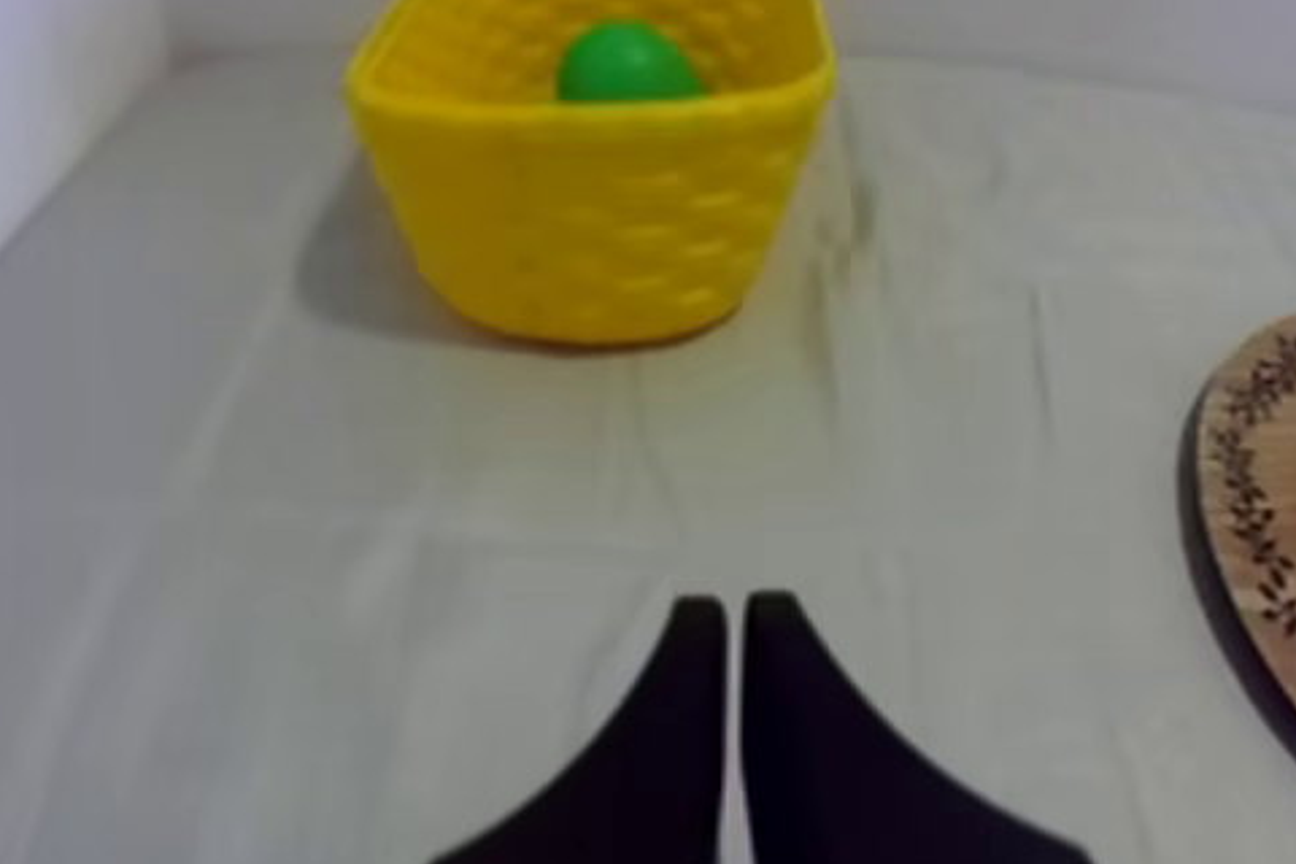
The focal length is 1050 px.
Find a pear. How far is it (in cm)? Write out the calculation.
Location: (627, 66)
Opposite edges: (562, 60), (687, 60)
Size in pixels = 687 - 562 = 125 px
True size ≈ 6.3 cm
Depth = focal length * true size / size in pixels = 1050 * 6.3 / 125 = 52.9 cm
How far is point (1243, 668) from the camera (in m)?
0.333
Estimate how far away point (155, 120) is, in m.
0.598
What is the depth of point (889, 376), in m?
0.441
